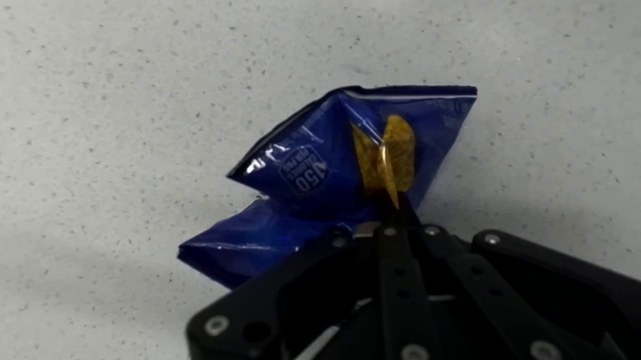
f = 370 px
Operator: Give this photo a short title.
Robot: Gripper Pinching a Blue Chip Bag
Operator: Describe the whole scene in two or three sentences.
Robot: A shiny blue snack bag with yellow-orange chips pictured on it lies on a pale speckled surface. A black mechanical gripper with visible screws reaches in from the bottom edge and meets the bag, which looks pinched in the middle.
Operator: Going by depth from the camera, is the spot at (15, 273) the nearer one relative to the spot at (460, 254)?
Robot: no
Operator: Which one is deeper in the image, the spot at (436, 180) or the packet at pixel (320, 169)?
Robot: the spot at (436, 180)
Operator: please estimate depth for the spot at (530, 235)
Robot: about 23.0cm
Operator: Can you tell how far the spot at (258, 232) is from the camera?
Robot: about 14.8cm
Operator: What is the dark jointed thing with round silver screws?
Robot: It is a black mechanical gripper.
